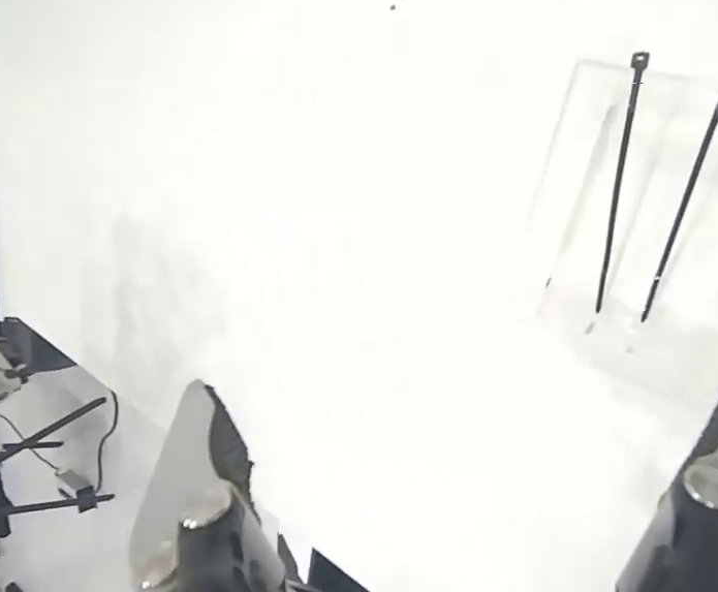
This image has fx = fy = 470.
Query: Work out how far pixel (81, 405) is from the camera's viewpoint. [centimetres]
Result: 237.6 centimetres.
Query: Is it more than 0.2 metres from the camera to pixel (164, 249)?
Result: Yep.
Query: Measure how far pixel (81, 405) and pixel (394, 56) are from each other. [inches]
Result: 98.0 inches.
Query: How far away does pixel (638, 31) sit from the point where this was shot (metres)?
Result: 0.172 metres.
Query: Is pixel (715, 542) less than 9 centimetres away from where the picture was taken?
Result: Yep.
